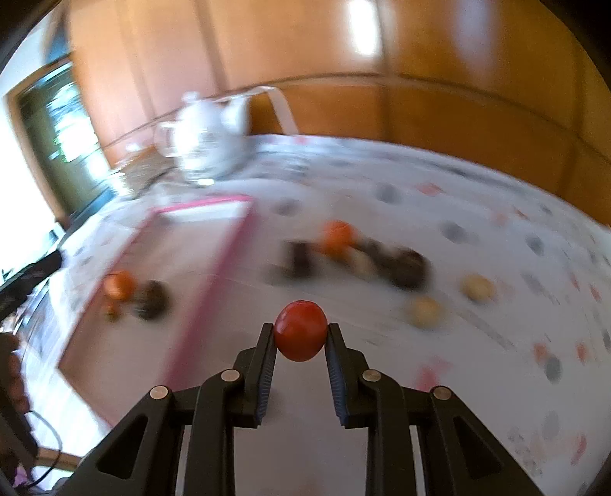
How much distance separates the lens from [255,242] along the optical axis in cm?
27.1

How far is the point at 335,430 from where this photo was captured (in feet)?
0.405

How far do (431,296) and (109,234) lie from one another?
0.592 meters

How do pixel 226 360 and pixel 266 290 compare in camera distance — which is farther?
pixel 266 290

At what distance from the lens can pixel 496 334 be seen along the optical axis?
15.3 centimetres

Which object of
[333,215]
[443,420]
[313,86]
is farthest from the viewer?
[313,86]

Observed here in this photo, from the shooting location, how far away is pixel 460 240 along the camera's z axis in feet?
0.786

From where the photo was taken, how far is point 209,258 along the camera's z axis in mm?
263

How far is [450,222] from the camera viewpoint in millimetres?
260

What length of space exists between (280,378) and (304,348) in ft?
0.243

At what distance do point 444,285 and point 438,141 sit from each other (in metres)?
0.293

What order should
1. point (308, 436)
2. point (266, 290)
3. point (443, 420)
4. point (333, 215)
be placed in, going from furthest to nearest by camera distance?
point (333, 215) → point (266, 290) → point (308, 436) → point (443, 420)

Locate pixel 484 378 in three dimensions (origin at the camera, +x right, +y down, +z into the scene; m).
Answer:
(0.146, 0.101, 0.128)

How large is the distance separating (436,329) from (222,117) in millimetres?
467

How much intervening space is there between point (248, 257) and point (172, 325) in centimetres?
11.0

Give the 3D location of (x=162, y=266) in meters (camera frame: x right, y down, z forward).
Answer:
(-0.185, 0.021, 0.267)

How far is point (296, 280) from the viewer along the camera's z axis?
22.5cm

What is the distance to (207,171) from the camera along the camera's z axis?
16.56 inches

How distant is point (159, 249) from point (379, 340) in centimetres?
30.5

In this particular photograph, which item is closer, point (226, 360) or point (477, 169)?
point (226, 360)

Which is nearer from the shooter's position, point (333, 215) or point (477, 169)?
point (333, 215)

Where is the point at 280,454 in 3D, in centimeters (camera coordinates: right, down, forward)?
(-1.6, 13.6, 11.3)

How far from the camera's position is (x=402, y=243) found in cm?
24.8
